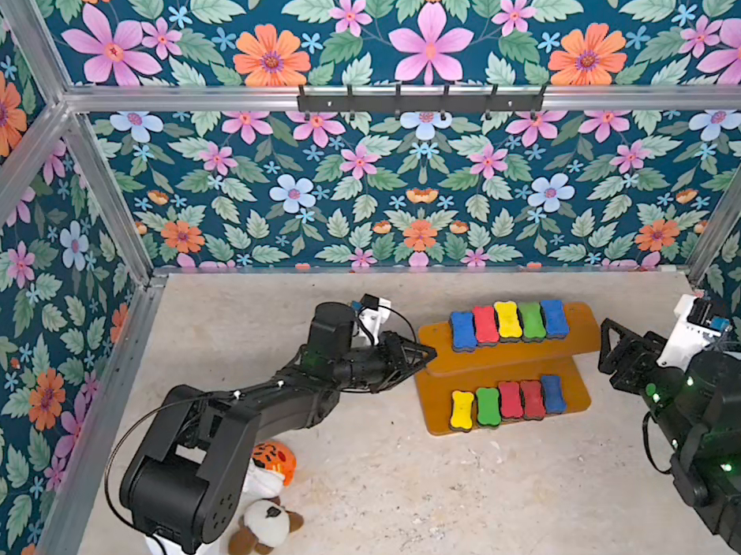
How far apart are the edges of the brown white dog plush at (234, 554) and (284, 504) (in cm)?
9.9
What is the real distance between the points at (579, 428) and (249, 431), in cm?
66.2
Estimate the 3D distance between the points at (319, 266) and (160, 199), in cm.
34.3
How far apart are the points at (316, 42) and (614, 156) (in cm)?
56.8
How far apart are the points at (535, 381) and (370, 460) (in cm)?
32.2
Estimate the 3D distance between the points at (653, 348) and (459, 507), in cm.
39.4
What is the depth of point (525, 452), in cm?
97.2
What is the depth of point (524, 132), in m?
1.025
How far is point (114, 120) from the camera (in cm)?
100.2
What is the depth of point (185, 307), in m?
1.176
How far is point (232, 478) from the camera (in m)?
0.531
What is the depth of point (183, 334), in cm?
113.2
